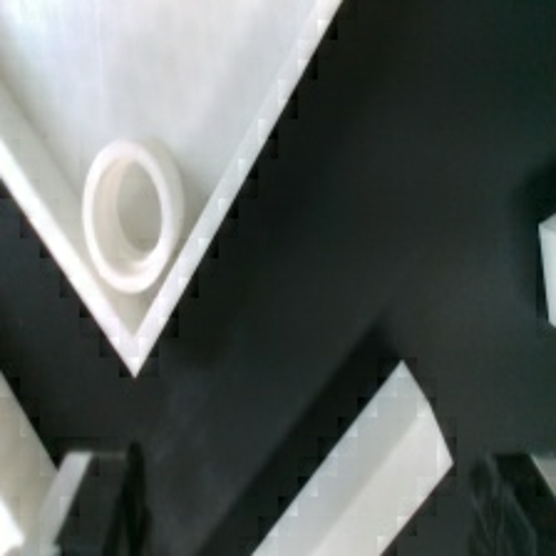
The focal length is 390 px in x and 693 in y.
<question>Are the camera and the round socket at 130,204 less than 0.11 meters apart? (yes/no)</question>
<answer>No.</answer>
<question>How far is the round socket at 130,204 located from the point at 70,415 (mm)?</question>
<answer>64 millimeters.</answer>
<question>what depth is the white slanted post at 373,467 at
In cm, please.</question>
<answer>16.6 centimeters.</answer>
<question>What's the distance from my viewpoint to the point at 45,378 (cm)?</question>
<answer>17.8 centimeters.</answer>
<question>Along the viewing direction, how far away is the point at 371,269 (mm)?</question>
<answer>187 millimeters.</answer>
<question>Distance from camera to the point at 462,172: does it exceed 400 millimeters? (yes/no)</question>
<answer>No.</answer>
